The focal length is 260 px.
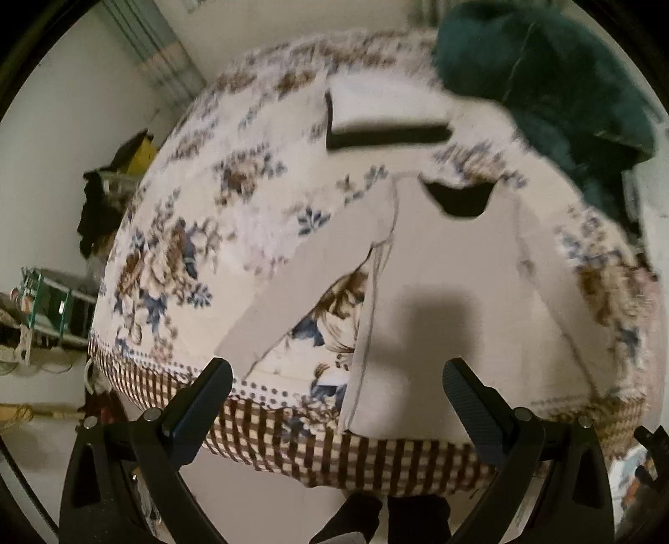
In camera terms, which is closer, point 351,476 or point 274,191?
point 351,476

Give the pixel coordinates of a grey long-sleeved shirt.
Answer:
(452, 268)

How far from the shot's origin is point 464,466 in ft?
0.988

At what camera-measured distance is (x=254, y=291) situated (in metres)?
0.479

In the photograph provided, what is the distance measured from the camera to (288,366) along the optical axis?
1.380 ft

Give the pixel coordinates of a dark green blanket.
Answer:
(544, 75)

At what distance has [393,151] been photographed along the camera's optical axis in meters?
0.532

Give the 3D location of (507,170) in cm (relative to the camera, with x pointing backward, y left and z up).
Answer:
(-46.3, -40.3, 27.0)

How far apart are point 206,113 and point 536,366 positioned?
1303mm

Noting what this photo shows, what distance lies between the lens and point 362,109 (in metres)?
0.467

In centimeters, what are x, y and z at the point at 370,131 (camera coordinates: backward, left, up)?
(-51.5, -7.8, 35.5)

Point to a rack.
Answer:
(50,301)

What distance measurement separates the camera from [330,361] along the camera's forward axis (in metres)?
0.413

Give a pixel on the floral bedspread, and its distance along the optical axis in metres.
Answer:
[201, 234], 0.553 metres

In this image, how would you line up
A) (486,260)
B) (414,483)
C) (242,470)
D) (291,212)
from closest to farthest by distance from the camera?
(414,483) < (486,260) < (291,212) < (242,470)

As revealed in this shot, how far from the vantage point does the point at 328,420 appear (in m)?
0.379

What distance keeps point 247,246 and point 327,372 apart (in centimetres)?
30.2

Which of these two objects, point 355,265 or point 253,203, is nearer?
point 355,265

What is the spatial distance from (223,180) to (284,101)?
14.06 inches

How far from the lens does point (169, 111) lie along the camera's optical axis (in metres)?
1.421

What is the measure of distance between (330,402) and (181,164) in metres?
0.846
